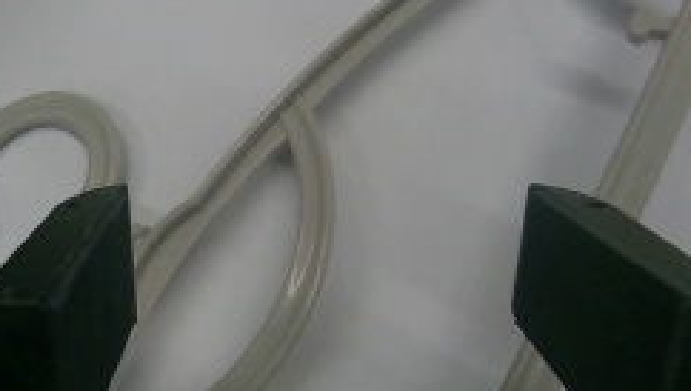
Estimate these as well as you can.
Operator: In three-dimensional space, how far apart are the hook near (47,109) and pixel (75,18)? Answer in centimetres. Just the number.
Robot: 3.8
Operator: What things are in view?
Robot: Pale curved plastic pieces, dark gripper fingers, white surface
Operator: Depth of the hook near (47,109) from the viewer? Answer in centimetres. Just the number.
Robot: 20.1
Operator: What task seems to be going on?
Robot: Probably picking up a plastic piece
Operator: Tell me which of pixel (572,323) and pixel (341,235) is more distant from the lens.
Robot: pixel (341,235)
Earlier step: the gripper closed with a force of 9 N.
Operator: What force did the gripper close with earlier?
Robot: The gripper closed with a force of 9 N.
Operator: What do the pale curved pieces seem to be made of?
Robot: They seem to be made of smooth, glossy plastic.
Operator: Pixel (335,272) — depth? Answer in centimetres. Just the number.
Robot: 17.7
